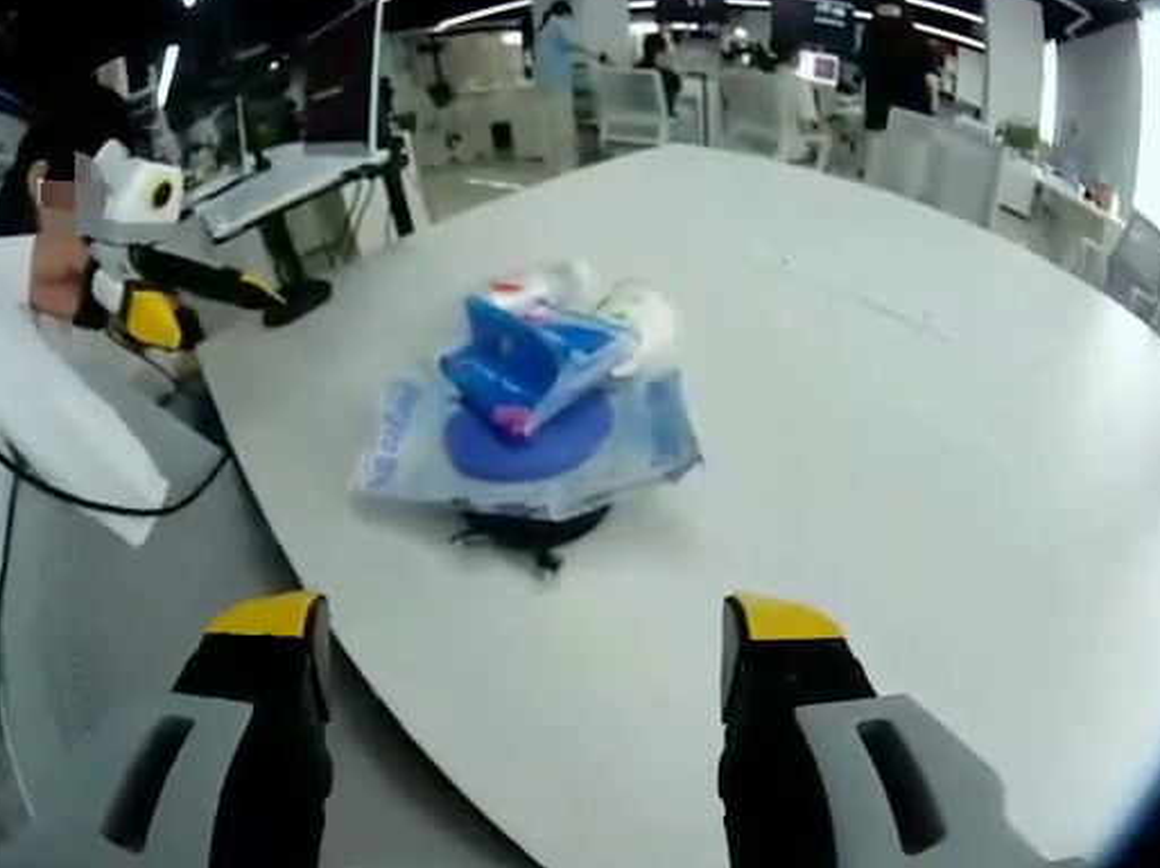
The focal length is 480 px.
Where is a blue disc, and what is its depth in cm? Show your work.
Position in the image: (491, 457)
Edge pixels: (447, 450), (608, 431)
Apparent size = √((608 − 447)² + (450 − 431)²) = 162 px
Physical size ≈ 10.5 cm
Distance = focal length × physical size ÷ apparent size = 480 × 10.5 ÷ 162 = 31.1 cm
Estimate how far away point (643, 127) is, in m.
2.649
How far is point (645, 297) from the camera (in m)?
0.361
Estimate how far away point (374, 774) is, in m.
0.177
